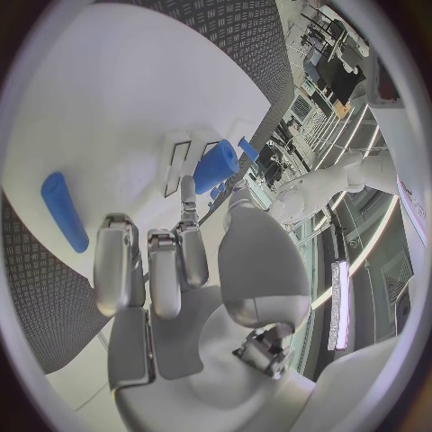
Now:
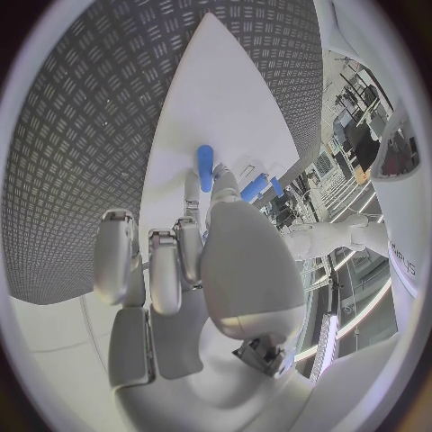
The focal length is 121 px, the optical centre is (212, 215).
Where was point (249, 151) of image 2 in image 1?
[173, 122]
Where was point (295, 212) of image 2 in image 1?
[283, 165]
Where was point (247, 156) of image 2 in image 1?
[175, 130]
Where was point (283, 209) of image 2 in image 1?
[270, 165]
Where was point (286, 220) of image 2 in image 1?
[275, 176]
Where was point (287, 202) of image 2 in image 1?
[272, 157]
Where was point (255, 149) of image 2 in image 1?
[183, 115]
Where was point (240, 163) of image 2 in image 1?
[165, 147]
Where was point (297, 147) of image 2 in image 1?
[263, 90]
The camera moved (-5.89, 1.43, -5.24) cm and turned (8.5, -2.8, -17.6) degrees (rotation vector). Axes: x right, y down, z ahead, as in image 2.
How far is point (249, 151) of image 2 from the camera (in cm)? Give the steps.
Match in image 1: (173, 122)
Lens distortion: too large to triangulate
Depth by eye ≈ 14.6 cm
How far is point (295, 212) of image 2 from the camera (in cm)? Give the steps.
Match in image 1: (283, 165)
Lens distortion: too large to triangulate
Depth by eye ≈ 159.1 cm
